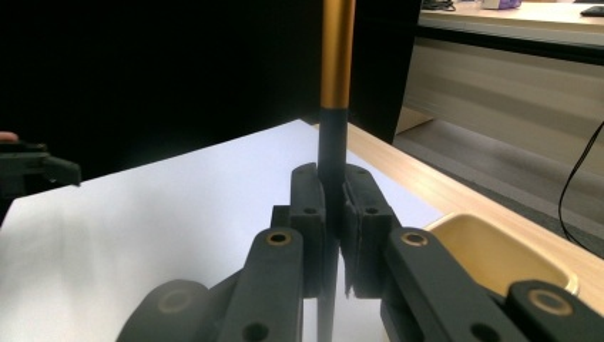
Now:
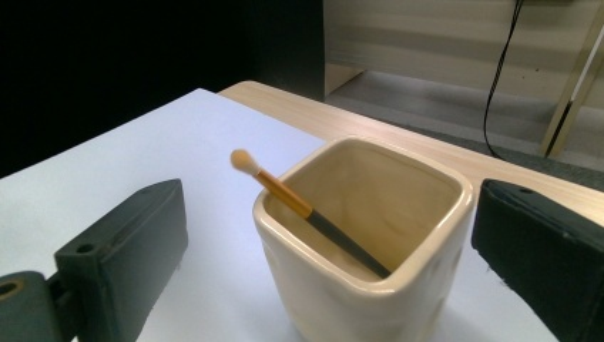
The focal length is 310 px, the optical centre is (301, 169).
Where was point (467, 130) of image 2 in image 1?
[539, 200]
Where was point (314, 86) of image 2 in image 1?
[386, 126]
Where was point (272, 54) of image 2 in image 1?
[355, 93]
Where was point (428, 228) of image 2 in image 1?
hidden
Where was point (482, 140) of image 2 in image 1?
[553, 215]
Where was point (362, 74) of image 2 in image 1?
[432, 122]
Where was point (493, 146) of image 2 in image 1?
[567, 224]
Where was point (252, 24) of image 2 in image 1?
hidden
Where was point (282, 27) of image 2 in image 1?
[369, 70]
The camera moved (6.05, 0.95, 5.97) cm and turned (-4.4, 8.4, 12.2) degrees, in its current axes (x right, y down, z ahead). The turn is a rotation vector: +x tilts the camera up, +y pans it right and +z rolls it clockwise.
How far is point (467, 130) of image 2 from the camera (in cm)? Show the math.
Match in image 1: (539, 200)
Lens distortion: small
Corrected for the turn = (539, 200) rotated by (4.4, -8.4, -12.2) degrees = (473, 133)
Shift in x = 473 - 467 = 6 px, too small to triangulate
Depth by eye ~ 143.0 cm
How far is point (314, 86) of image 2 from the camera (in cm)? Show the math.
Match in image 1: (386, 126)
Lens distortion: small
Corrected for the turn = (386, 126) rotated by (4.4, -8.4, -12.2) degrees = (327, 91)
Shift in x = 327 - 314 = 13 px
Pixels from centre = 327 - 301 = 26 px
Depth = (focal length * move right - pixels from centre * move ahead) / shift = (310 * 6.05 - 26 * 5.97) / 13 = (1875.5 - 155.22) / 13 = 1720.28 / 13 = 132.3 cm
